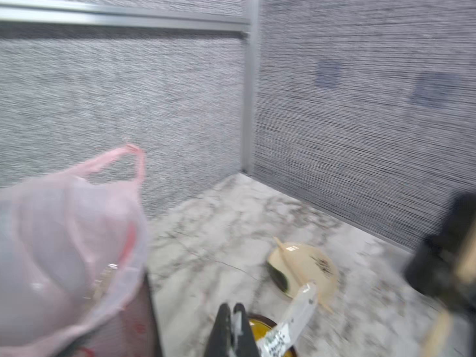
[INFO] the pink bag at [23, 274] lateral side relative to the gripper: Left.
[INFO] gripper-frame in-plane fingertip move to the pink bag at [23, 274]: 0.225 meters left, then 0.098 meters down.
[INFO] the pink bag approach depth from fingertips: 0.114 meters.
